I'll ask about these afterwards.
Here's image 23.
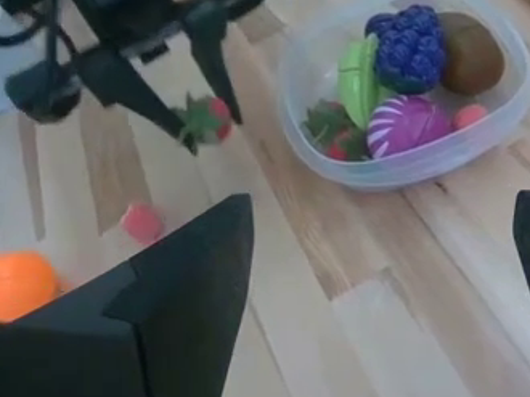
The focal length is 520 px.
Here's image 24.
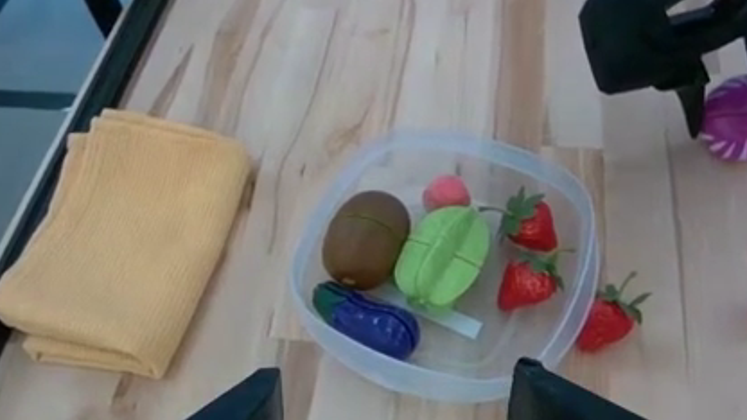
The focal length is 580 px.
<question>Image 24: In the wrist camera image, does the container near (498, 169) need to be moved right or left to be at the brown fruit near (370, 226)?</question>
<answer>left</answer>
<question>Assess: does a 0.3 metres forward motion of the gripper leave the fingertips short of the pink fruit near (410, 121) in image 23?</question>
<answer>Nope.</answer>
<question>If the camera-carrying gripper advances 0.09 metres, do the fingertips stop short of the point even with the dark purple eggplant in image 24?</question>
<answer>Yep.</answer>
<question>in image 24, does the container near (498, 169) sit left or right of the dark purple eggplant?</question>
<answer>right</answer>
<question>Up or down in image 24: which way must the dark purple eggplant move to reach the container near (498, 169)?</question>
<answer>up</answer>
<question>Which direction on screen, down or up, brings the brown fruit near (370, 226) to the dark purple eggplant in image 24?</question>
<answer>down</answer>
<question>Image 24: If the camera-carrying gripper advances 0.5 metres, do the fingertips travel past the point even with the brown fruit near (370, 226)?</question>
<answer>Yep.</answer>
